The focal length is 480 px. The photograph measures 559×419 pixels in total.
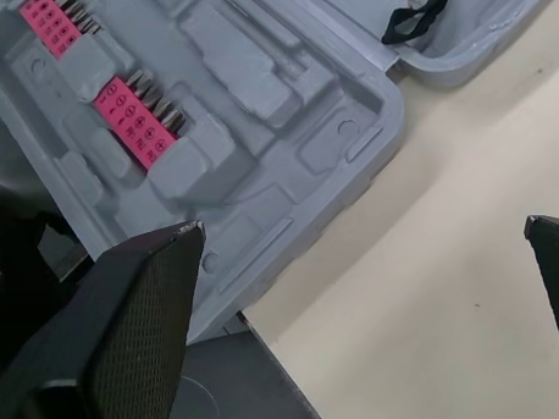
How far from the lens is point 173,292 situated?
87 mm

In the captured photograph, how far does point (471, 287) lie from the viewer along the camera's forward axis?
0.155 m

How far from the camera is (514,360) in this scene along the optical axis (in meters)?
0.145

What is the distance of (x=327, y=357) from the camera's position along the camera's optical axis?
0.166 meters

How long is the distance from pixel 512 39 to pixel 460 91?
2.7 centimetres

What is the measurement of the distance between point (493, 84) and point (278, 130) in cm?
8.1

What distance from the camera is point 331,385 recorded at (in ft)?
0.536

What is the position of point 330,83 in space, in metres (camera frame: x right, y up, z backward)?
(0.019, 0.047, -0.177)

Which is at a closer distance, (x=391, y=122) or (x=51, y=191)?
(x=391, y=122)

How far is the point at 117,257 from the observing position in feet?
0.254

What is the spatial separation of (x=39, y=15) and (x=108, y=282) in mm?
216

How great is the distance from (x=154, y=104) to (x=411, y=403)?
15.1cm

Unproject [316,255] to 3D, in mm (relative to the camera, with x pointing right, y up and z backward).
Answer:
(14, -17, -176)

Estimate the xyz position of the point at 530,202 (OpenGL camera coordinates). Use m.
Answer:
(0.084, 0.002, -0.154)

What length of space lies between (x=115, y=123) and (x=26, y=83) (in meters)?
0.074

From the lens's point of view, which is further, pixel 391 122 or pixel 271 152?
pixel 271 152

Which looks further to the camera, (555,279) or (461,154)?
(461,154)

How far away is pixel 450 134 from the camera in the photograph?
0.170 m

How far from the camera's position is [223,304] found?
0.527ft

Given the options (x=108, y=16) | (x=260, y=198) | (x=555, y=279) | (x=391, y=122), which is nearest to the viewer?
(x=555, y=279)

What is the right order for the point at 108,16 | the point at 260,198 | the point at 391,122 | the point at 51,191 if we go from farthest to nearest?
the point at 108,16 > the point at 51,191 > the point at 260,198 > the point at 391,122

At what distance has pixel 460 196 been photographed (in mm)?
163

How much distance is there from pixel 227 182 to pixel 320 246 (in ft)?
0.139
